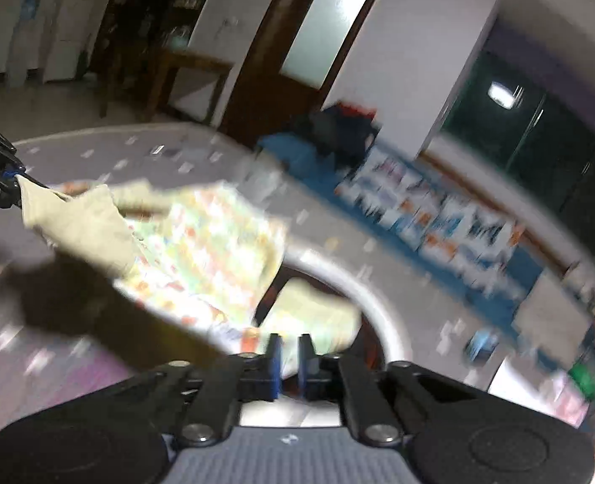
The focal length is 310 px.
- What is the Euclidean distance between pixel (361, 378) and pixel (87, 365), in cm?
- 22.1cm
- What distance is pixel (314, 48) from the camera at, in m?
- 2.295m
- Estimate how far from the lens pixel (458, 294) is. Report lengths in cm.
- 144.6cm
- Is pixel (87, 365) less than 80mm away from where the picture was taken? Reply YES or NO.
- NO
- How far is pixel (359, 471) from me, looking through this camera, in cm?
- 4.2cm
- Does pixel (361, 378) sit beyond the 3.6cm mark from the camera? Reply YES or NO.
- YES
